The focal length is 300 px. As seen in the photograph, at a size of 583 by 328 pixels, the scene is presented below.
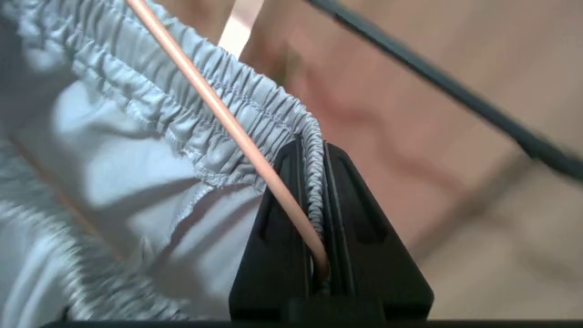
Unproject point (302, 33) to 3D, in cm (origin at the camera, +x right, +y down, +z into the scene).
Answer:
(2.4, -24.5, 54.5)

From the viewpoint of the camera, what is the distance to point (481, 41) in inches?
18.68

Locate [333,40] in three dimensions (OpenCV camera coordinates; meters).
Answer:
(0.080, -0.227, 0.535)

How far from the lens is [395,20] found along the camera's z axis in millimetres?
498

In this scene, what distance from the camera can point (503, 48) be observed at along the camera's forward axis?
474mm

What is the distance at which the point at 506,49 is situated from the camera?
0.475 m

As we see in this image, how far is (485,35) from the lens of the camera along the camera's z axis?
470 millimetres

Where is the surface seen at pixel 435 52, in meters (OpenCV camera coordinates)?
(0.249, -0.193, 0.500)

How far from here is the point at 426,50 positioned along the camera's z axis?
504 millimetres

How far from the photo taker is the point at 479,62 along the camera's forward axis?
0.487 meters

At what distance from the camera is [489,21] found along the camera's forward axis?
1.513ft

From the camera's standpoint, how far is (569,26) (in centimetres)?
44.1
